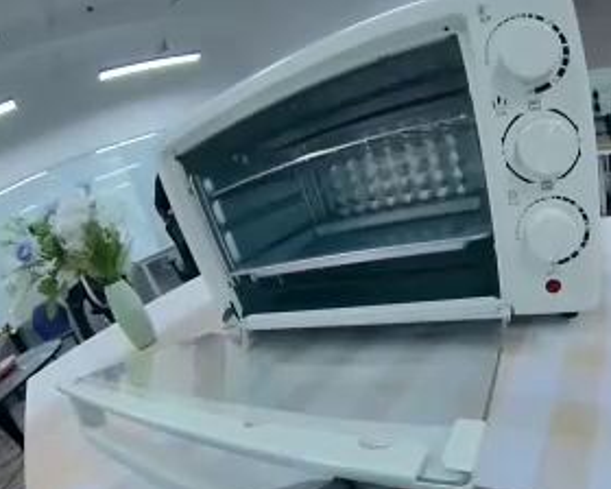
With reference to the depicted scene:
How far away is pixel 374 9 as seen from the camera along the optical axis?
11.016 feet

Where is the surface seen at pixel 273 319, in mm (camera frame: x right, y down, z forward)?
(-39, 89, 393)

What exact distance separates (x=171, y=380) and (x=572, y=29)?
0.544 metres

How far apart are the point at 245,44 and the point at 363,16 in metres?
2.170

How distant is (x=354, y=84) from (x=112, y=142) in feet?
17.934

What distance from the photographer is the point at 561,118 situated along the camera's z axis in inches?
7.16

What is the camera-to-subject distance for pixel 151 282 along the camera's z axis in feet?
13.453

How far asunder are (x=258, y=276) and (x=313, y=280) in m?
0.078

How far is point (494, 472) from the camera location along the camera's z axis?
0.142 meters

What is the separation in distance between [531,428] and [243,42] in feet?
19.320

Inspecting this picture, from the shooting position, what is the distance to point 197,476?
20.4 centimetres

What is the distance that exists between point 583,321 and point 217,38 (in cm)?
624.4

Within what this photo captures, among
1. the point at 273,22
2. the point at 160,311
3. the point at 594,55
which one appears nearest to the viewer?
the point at 160,311

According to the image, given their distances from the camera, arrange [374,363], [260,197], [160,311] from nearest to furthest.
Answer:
[374,363] → [260,197] → [160,311]

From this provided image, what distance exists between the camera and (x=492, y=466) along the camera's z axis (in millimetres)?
147

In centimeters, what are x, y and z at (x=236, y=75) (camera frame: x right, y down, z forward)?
(-117.6, -276.0, 541.4)

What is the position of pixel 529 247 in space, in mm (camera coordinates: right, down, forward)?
(175, -4, 225)

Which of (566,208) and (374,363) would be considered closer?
(566,208)

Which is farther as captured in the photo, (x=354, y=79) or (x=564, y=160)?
(x=354, y=79)

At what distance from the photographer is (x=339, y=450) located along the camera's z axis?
0.094 metres

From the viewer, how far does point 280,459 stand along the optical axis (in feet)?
0.325

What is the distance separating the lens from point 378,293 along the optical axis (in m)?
0.322
